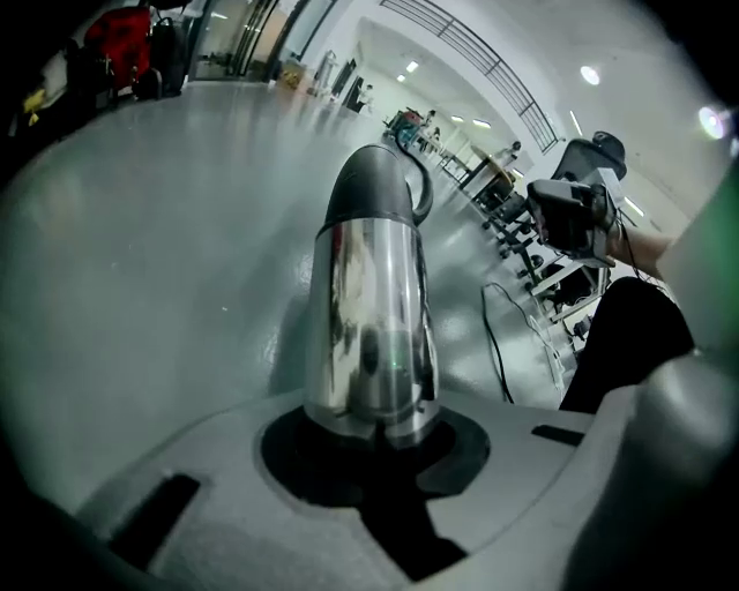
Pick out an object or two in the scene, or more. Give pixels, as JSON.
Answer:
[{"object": "shiny chrome metal tube", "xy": [371, 335]}]

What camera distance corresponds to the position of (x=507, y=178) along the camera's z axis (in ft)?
7.098

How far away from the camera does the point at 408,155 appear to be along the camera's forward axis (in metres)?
1.371

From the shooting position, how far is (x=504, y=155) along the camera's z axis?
243.9 centimetres

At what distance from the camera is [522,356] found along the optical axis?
0.456 meters
